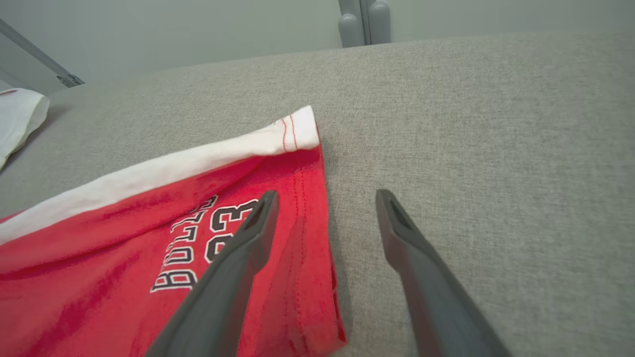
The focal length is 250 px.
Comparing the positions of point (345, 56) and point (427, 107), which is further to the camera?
point (345, 56)

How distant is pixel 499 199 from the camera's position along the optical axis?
0.373 feet

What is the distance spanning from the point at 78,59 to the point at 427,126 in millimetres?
1013

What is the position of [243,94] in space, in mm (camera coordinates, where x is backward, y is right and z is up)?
(-213, -66, 72)

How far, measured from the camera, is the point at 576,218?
101mm

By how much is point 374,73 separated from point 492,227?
13.2cm

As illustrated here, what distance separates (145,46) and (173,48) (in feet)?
0.28

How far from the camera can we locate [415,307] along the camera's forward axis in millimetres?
65

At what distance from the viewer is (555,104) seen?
0.431ft

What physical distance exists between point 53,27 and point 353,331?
998mm

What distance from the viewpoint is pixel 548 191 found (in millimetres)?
110

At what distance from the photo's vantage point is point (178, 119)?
21.7 cm

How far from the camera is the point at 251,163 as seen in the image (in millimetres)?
139

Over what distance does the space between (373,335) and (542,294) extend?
0.07 metres

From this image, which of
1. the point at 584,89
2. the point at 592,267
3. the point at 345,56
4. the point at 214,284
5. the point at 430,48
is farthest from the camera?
the point at 345,56

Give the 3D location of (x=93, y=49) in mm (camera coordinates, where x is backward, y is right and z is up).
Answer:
(-648, -632, 358)

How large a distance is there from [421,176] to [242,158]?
0.10m

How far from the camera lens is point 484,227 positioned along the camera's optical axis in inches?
4.30

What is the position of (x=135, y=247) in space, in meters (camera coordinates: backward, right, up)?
(-0.144, -0.111, -0.042)

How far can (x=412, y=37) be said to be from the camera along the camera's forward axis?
0.47m

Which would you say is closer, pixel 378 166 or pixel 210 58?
pixel 378 166

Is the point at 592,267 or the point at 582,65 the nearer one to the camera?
the point at 592,267

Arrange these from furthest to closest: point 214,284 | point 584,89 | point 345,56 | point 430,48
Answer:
point 345,56 > point 430,48 > point 584,89 > point 214,284
